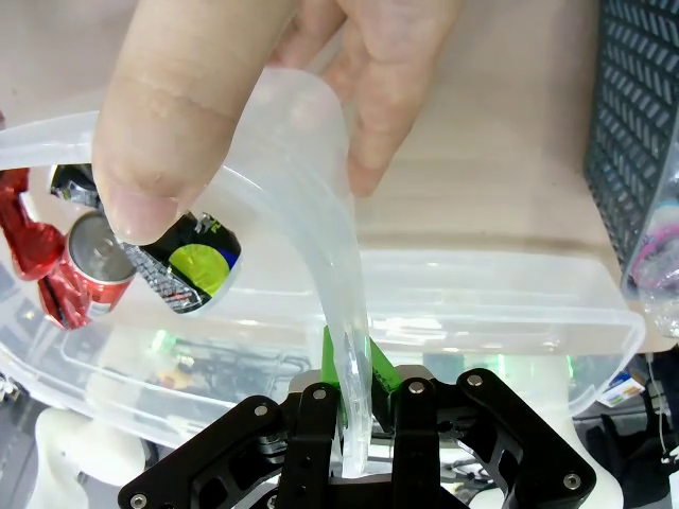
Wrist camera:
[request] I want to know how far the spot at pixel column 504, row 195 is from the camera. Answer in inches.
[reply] 12.5 inches
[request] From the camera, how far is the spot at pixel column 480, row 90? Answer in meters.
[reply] 0.257 meters
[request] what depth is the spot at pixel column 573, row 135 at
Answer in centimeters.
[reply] 26.3 centimeters
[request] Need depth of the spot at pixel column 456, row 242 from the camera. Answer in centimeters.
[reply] 36.3 centimeters
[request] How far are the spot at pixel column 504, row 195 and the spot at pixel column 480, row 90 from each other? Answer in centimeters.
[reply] 10.0 centimeters
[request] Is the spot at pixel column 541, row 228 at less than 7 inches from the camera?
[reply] No
